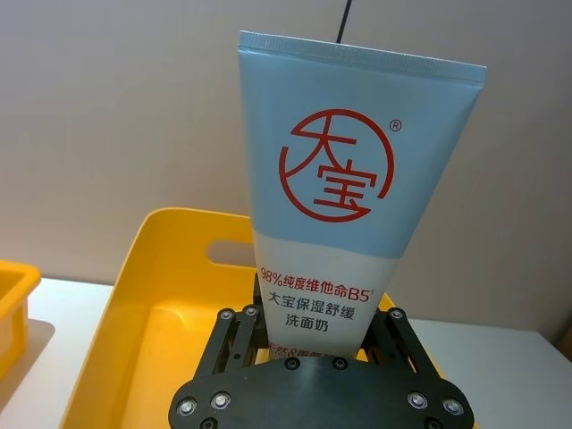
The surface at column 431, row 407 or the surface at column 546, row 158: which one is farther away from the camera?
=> surface at column 546, row 158
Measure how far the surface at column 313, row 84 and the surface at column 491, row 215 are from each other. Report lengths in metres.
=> 0.424
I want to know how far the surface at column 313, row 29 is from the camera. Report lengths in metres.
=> 0.315
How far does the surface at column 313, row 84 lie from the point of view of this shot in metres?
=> 0.081
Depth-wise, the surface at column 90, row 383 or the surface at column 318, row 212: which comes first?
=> surface at column 318, row 212
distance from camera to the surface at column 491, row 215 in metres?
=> 0.427
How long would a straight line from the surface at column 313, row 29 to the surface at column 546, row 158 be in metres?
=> 0.307
